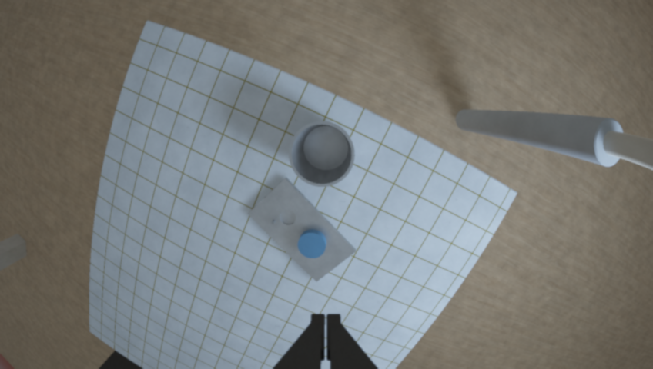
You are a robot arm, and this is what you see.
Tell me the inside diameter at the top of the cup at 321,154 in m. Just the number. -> 0.078
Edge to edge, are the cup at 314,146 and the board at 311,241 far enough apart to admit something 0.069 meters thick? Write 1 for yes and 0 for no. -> 0
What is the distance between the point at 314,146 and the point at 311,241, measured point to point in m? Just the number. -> 0.148
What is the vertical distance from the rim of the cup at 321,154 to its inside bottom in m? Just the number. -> 0.069
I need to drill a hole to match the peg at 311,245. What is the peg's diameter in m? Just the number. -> 0.045
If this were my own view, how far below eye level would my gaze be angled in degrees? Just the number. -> 76
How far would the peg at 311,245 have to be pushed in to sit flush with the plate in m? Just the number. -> 0.015
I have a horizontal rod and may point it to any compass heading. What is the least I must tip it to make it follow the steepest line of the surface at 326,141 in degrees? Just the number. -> 0
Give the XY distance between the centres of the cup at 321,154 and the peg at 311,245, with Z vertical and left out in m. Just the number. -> 0.152
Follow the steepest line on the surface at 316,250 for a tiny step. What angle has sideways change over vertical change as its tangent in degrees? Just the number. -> 90
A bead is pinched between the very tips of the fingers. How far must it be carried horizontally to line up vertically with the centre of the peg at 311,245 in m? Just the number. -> 0.119
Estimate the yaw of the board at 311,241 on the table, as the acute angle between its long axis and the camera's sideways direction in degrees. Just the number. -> 47
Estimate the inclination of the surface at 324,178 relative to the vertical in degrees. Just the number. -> 4
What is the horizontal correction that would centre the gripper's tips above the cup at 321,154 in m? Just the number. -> 0.052
